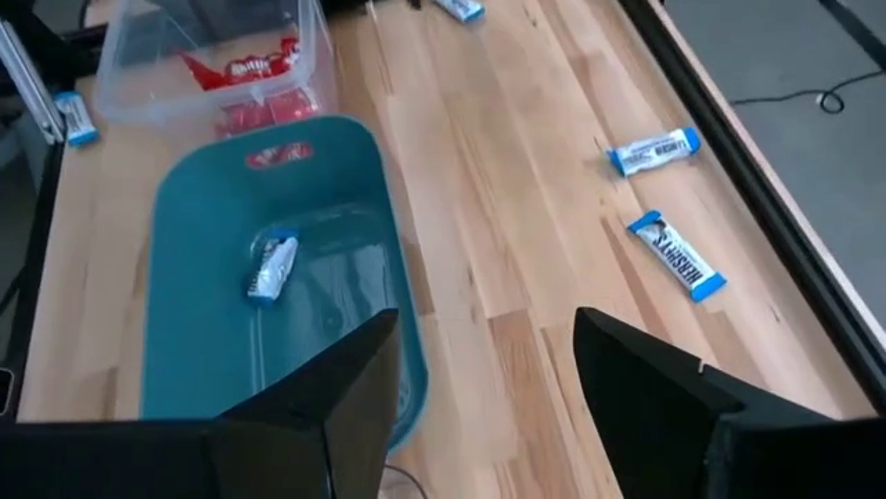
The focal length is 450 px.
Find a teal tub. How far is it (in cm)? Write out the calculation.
Position in the image: (226, 345)
Opposite edges: (149, 270), (407, 285)
Span in pixels = √((407 - 149)² + (285 - 270)²) = 258 px
Real span ≈ 20.9 cm
Depth = focal length · real span / span in pixels = 450 · 20.9 / 258 = 36.5 cm
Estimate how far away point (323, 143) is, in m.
0.40
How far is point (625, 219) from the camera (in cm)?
44.2
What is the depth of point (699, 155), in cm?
46.3
